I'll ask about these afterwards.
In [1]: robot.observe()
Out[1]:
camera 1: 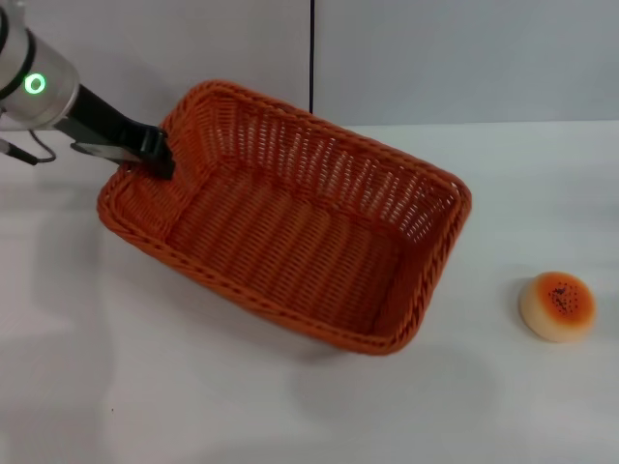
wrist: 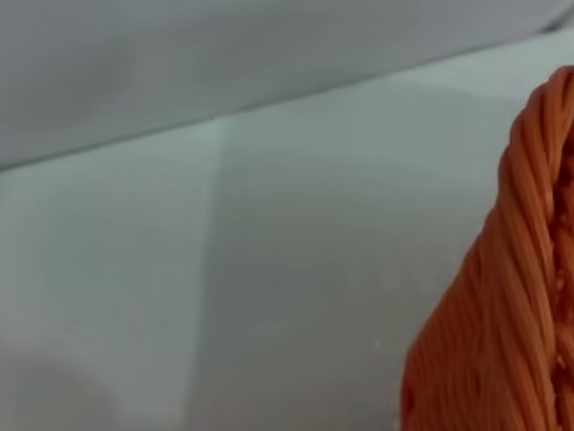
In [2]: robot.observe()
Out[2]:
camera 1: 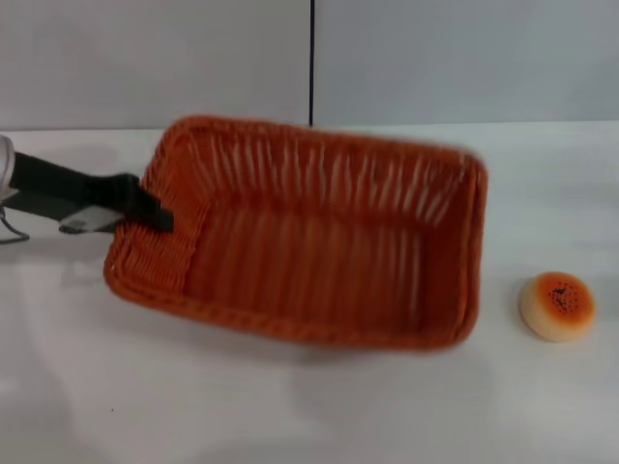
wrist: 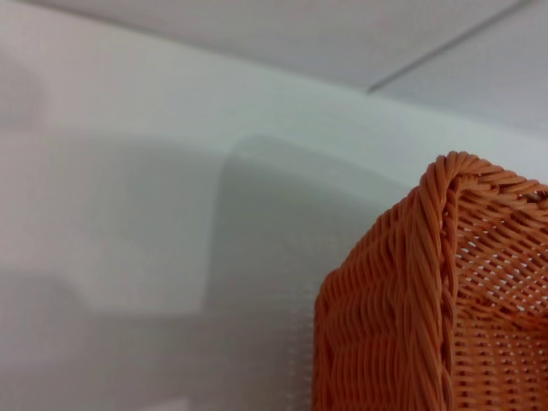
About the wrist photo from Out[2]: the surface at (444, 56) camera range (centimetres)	34.9
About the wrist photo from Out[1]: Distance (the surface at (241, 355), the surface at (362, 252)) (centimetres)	4.6
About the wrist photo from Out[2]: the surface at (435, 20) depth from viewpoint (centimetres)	30.3
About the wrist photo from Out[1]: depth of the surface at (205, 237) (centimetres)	28.8
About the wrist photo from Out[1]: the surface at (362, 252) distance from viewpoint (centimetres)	30.1
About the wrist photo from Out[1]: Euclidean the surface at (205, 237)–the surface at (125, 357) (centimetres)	3.9
